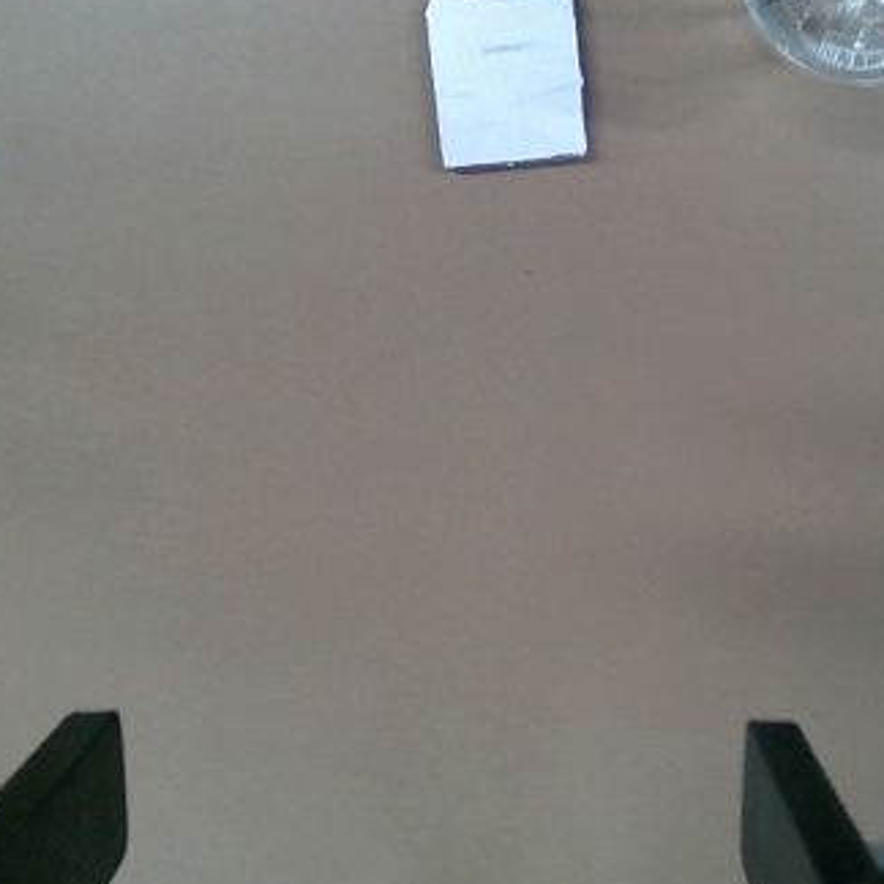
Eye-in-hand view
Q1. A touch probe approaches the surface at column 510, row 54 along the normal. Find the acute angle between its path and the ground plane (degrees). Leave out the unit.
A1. 89

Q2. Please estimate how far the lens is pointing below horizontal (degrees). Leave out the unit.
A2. 71

